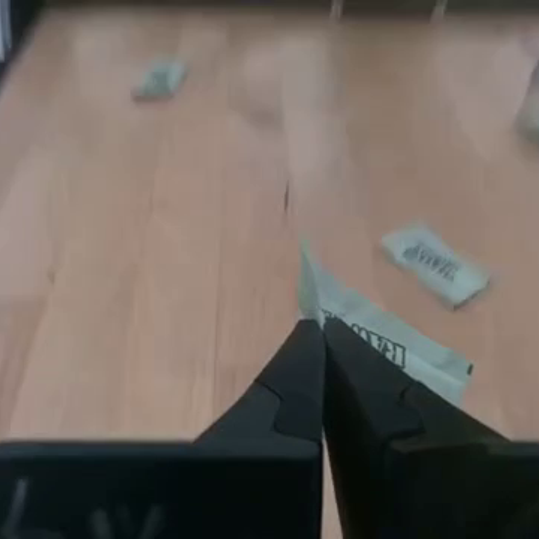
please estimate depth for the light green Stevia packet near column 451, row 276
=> It's 0.285 meters away.
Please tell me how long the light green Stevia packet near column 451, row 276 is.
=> Looks like 0.061 meters.
